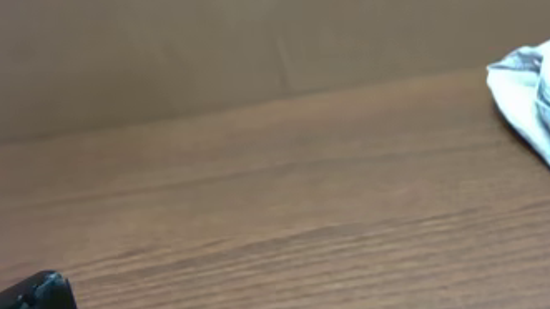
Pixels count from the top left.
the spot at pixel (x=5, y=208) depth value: 584 millimetres
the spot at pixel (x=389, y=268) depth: 364 millimetres
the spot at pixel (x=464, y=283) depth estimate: 335 millimetres
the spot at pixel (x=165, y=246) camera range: 453 millimetres
